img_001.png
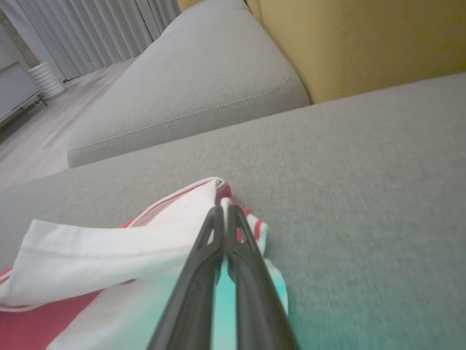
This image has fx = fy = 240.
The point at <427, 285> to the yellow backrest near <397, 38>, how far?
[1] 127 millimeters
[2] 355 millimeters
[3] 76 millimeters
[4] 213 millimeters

2

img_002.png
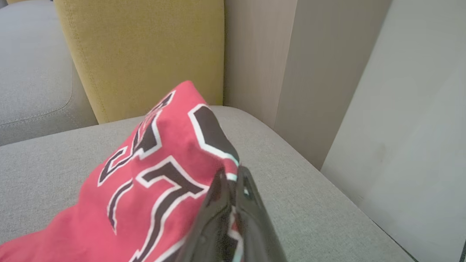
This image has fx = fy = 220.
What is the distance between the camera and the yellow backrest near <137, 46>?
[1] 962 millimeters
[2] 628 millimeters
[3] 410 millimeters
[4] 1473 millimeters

3

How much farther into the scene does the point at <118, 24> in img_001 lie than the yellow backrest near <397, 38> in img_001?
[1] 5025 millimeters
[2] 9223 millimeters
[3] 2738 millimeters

3

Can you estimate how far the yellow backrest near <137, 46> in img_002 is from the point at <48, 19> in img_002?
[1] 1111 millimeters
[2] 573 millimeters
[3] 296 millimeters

1

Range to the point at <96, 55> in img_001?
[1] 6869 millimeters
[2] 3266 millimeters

2

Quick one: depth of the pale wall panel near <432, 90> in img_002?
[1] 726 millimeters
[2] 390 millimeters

2

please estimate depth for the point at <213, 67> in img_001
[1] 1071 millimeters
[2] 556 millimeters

2

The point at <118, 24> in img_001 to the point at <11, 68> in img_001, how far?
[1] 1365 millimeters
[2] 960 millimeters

1

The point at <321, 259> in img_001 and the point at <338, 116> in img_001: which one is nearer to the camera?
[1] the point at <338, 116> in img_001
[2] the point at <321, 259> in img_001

2

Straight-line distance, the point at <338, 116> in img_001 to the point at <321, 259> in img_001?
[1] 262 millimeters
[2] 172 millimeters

2

